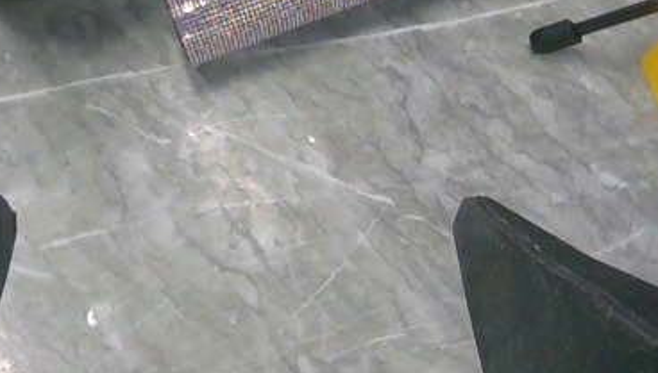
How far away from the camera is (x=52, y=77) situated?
36.7 cm

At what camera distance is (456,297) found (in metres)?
0.347

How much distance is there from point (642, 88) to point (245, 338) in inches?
8.63

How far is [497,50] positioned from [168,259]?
0.609 ft

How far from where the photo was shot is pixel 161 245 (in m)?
0.347

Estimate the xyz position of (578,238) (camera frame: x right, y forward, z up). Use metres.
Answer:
(0.109, 0.357, -0.022)

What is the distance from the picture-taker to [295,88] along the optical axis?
14.61 inches

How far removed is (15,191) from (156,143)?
0.069m

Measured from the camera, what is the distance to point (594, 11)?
0.390 meters

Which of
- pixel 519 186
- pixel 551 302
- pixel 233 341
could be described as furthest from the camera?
pixel 519 186

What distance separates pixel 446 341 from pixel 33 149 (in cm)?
20.7

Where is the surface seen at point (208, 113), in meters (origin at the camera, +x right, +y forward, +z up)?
(-0.058, 0.365, 0.035)

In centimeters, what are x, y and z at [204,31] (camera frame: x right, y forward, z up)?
(-5.7, 34.3, 7.0)

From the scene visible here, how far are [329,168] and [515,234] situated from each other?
0.240 meters

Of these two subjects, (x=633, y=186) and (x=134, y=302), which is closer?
(x=134, y=302)

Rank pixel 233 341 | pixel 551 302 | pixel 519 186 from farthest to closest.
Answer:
pixel 519 186
pixel 233 341
pixel 551 302

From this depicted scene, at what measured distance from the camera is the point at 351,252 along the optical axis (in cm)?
35.0

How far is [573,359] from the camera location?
3.97 inches

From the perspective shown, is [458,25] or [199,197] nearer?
[199,197]

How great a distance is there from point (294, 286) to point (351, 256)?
0.029 meters

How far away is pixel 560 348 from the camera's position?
0.104 meters

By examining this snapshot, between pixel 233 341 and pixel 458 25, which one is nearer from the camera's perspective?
pixel 233 341

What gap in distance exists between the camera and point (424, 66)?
1.237 ft
